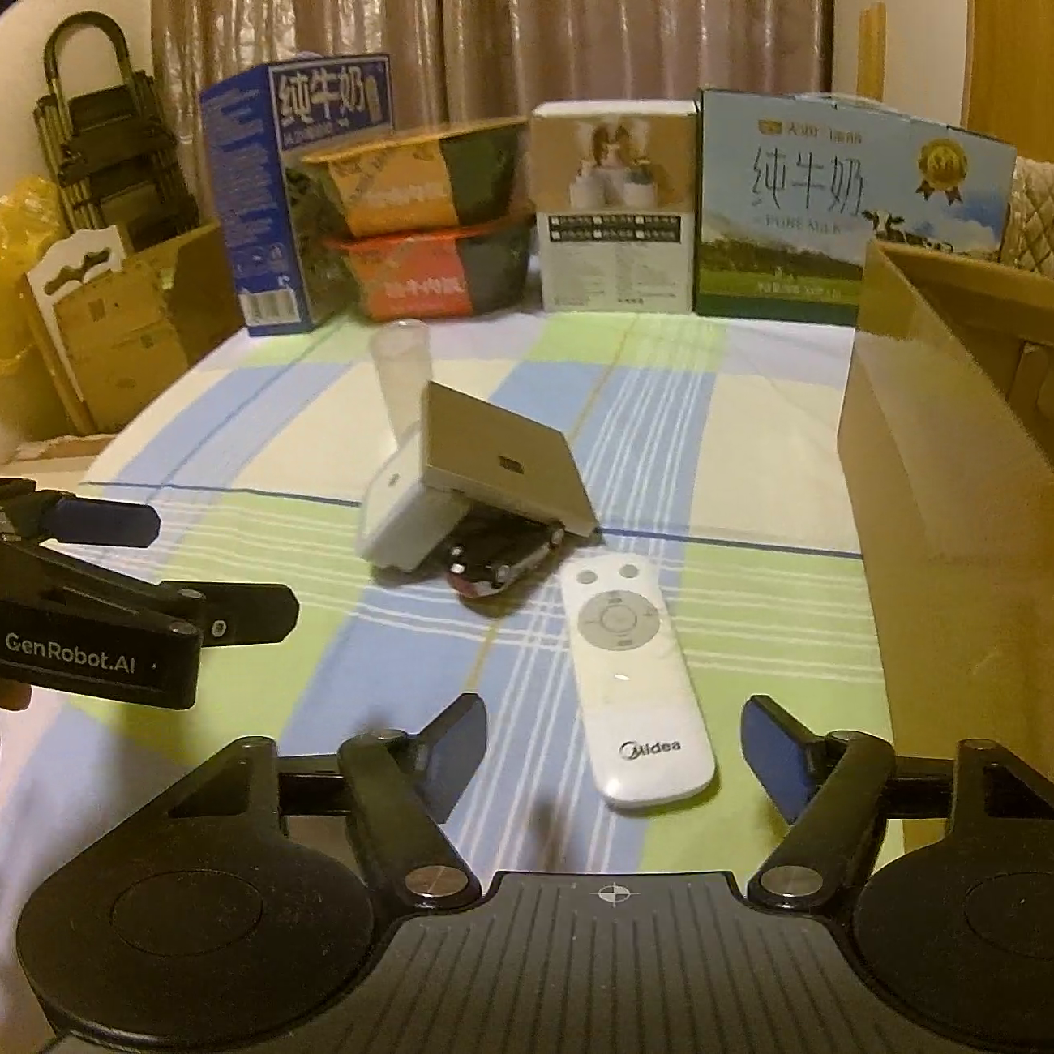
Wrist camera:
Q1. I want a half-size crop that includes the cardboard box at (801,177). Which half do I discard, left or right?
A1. left

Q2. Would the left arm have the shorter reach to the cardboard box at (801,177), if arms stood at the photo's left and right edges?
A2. no

